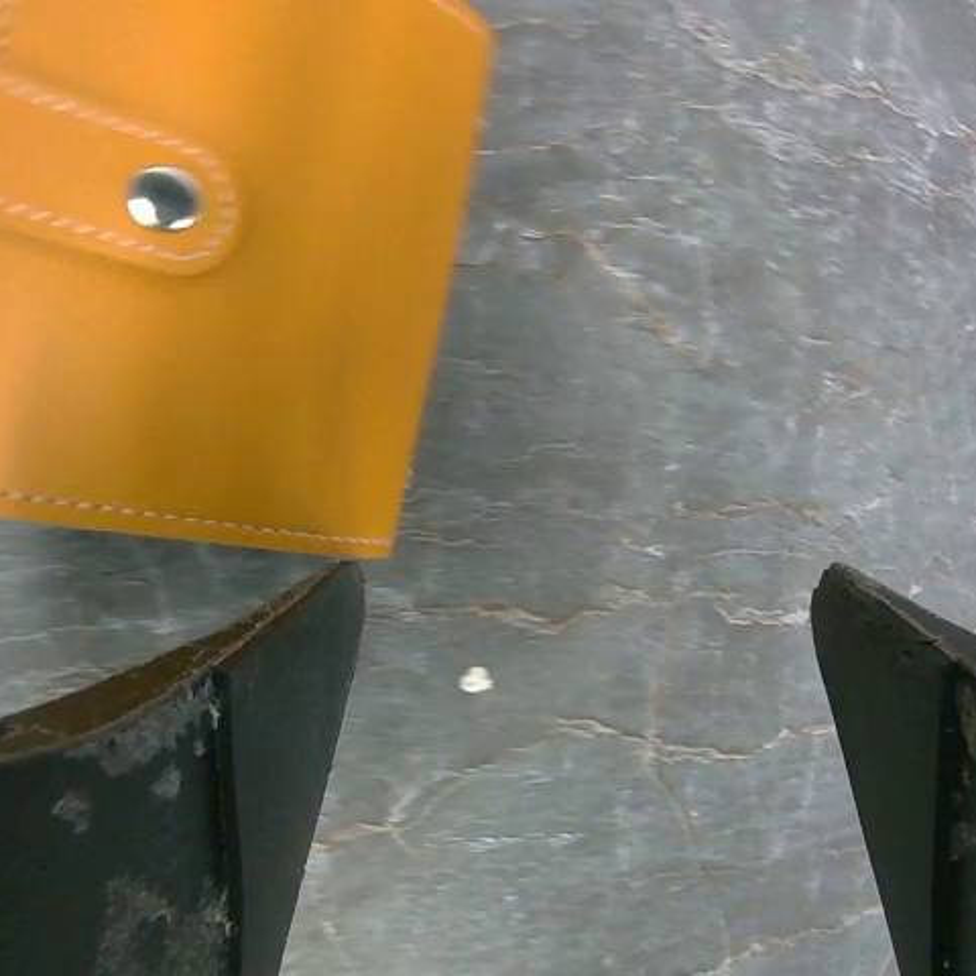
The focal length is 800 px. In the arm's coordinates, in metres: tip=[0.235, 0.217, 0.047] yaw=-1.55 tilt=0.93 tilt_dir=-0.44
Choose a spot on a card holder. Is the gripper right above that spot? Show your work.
Card holder: pixel (173, 265)
Where the gripper would land: (498, 556)
Gap right in the picture ≈ -0.065 m
Gap up in the picture ≈ 0.055 m
Picture right, in the arm's axes = (cos(yaw), sin(yaw)) = (cos(-1.55), sin(-1.55)) = (0.021, -1.000)
Picture up, in the arm's axes = (-sin(yaw), cos(yaw)) = (1.000, 0.021)
Move = gap right × picture right + gap up × picture up = -0.065 × (0.021, -1.000) + 0.055 × (1.000, 0.021) = (0.054, 0.066) m
Target = tip + move = (0.235, 0.217) + (0.054, 0.066) = (0.289, 0.283) m
Distance to move = √(0.054² + 0.066²) = 0.085 m
Lined up (within 0.02 m)? 0.085 ≥ 0.02, so no
